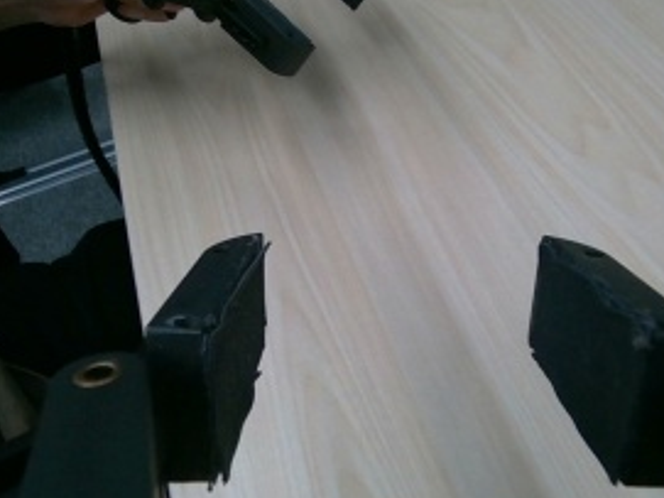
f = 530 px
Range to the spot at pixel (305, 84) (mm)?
Approximately 329 mm.
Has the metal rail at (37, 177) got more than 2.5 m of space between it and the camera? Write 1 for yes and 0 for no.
0
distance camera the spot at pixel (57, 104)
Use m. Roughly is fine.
Approximately 1.39 m.
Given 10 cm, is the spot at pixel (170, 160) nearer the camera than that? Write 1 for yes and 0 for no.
0
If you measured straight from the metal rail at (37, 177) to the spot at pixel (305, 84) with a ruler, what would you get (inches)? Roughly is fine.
Approximately 45 in.
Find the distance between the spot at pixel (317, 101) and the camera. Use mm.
Approximately 320 mm.
